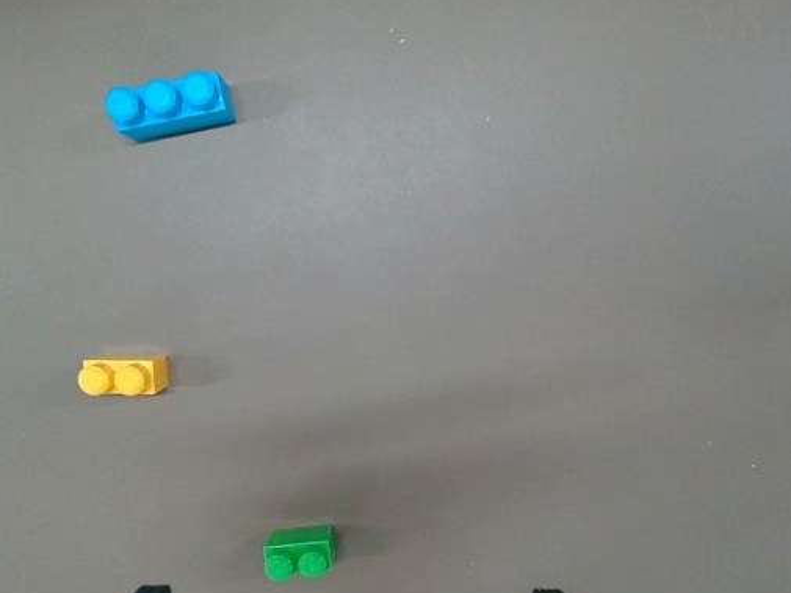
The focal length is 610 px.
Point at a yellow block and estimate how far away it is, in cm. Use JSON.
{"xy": [124, 373], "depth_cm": 52.8}
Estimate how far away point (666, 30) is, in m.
0.541
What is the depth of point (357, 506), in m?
0.609
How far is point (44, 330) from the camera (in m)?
0.567
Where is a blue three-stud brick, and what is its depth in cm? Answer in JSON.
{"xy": [169, 105], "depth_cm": 49.5}
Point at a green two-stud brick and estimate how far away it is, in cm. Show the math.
Position in the image: (299, 551)
Endpoints: (264, 556), (335, 549)
Size in the image = √((335 − 264)² + (556 − 549)²) = 71 px
Physical size ≈ 6.7 cm
Depth = focal length × physical size ÷ size in the image = 610 × 6.7 ÷ 71 = 57.6 cm
